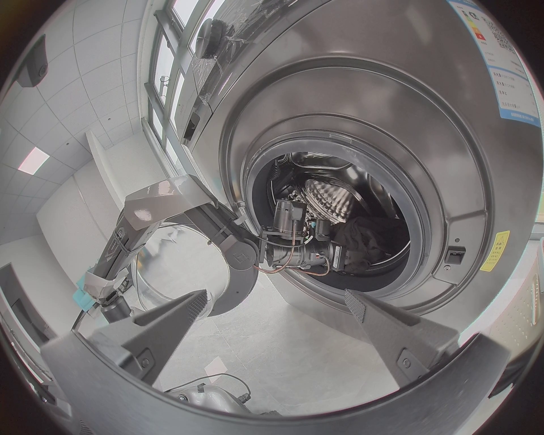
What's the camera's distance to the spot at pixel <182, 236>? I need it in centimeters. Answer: 33.3 centimeters
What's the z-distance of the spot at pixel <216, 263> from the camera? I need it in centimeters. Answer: 37.0 centimeters
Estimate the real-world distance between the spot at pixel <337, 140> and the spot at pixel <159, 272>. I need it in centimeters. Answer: 52.1 centimeters
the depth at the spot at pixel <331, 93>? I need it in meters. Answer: 0.100 meters
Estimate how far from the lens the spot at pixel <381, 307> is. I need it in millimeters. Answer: 62 millimeters
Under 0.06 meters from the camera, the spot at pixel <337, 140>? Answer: Nope
